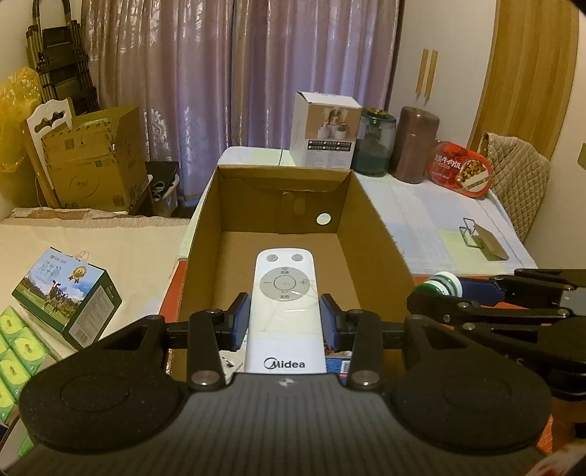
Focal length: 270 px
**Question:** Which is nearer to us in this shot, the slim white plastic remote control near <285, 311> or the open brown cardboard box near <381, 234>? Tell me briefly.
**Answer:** The slim white plastic remote control.

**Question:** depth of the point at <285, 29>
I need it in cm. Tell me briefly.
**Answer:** 116.1 cm or so.

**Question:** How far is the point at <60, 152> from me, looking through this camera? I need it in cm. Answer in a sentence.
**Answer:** Its depth is about 79.4 cm.

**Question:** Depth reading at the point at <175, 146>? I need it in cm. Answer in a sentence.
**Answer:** The point at <175, 146> sits about 160.3 cm away.

